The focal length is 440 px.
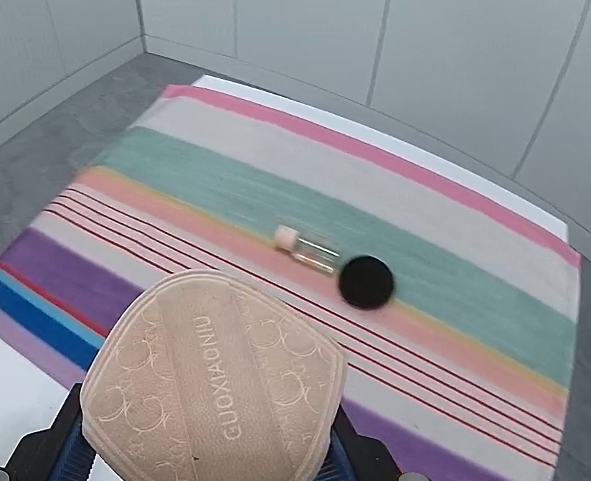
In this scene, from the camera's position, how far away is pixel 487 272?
0.441 metres

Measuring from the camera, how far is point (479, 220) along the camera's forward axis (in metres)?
0.487

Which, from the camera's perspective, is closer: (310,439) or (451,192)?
(310,439)

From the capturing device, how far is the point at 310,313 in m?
0.384

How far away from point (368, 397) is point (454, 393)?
0.267 ft

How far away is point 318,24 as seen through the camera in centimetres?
116.8

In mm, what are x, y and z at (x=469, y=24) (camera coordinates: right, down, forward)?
(455, -530, 946)

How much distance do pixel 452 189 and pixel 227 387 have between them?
474mm

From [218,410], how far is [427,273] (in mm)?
367

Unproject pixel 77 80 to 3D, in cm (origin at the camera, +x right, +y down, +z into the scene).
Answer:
(-72.8, -57.9, 133.8)

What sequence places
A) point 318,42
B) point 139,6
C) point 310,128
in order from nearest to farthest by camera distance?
point 310,128
point 318,42
point 139,6

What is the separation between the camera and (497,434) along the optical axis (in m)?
0.331

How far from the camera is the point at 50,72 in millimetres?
1220

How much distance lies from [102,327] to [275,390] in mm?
296

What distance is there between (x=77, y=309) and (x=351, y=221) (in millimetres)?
283

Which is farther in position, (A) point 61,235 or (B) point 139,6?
(B) point 139,6

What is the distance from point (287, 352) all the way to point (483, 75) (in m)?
1.134

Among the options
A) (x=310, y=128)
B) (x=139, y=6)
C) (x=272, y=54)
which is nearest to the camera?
(x=310, y=128)

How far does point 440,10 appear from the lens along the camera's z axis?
3.156 feet

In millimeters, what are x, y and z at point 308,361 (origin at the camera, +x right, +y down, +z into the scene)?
(4, 30, 107)

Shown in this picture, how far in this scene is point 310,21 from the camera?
1172mm

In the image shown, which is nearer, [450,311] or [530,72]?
[450,311]

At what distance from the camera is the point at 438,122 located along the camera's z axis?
3.895 ft
